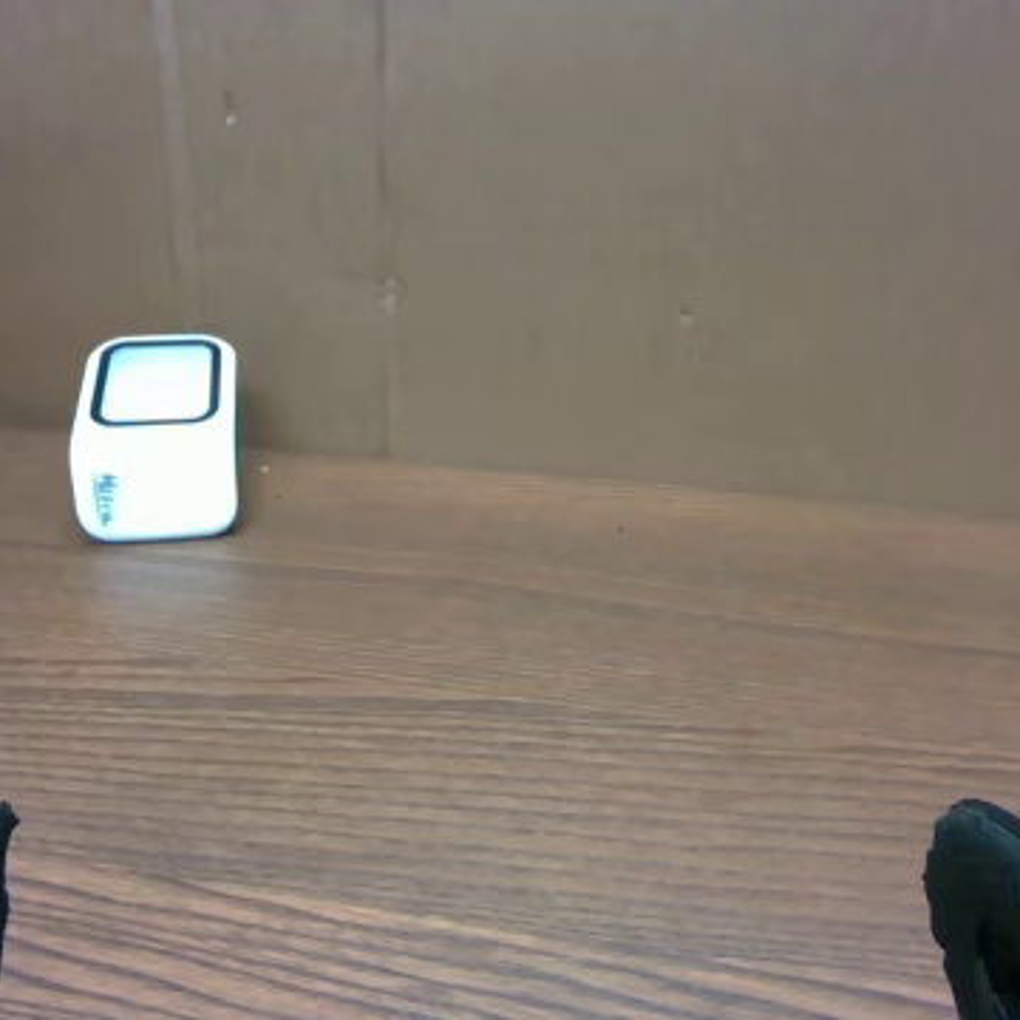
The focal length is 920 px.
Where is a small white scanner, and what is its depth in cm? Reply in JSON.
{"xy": [154, 485], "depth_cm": 51.4}
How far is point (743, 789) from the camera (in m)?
0.363
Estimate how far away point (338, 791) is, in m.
0.355
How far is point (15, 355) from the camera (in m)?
0.674
